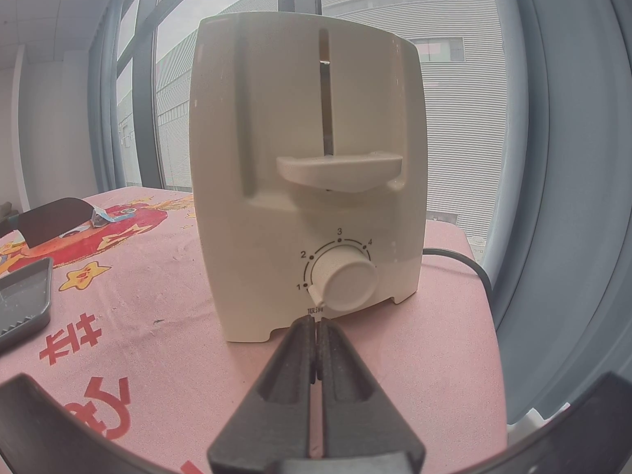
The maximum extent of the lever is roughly 5 cm.
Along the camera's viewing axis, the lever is 7 cm out.
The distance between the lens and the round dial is 9 cm.
